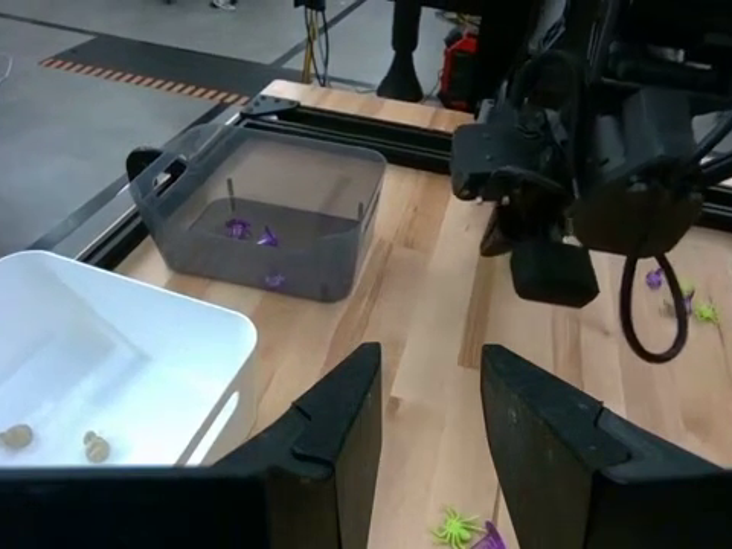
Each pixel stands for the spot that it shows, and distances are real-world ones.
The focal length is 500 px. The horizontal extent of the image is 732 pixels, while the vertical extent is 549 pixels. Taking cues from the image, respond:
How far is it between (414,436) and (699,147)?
0.795ft

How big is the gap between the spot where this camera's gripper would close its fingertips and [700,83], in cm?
23.7

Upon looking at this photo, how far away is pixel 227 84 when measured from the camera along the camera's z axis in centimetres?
275.5

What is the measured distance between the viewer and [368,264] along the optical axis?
1.547 ft

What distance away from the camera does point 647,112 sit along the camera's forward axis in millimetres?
239

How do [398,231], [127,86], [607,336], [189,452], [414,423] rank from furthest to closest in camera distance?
[127,86] → [398,231] → [607,336] → [414,423] → [189,452]

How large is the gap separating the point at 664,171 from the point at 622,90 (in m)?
0.053

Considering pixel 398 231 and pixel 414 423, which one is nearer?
pixel 414 423

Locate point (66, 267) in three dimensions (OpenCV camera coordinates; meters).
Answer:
(-0.203, -0.005, 0.342)

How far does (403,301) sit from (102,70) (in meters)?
3.021

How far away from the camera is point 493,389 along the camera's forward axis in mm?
93

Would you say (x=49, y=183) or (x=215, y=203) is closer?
(x=215, y=203)

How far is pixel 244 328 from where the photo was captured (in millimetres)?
306

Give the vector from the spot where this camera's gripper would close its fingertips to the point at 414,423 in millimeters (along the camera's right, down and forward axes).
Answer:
(19, 86, 240)

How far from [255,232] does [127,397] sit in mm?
200

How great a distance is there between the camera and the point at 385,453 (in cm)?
33.2

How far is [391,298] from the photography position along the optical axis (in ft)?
1.443

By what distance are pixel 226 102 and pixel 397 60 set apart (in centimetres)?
92.4

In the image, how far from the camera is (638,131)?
0.786 ft

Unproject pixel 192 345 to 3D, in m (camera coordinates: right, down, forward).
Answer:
(-0.119, 0.049, 0.345)

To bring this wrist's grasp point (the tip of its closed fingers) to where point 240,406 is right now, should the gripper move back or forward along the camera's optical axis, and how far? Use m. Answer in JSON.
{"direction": "forward", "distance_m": 0.195}

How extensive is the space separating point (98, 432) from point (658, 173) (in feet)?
1.203

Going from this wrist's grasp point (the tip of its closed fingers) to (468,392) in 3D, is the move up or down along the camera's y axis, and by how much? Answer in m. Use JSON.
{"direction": "down", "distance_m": 0.069}

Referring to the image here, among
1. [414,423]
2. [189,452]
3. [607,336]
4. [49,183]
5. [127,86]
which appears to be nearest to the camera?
[189,452]

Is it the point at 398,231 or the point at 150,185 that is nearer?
the point at 150,185

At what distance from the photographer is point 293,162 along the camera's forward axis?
1.732 ft

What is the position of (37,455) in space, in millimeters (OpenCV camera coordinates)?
(-208, 115, 318)
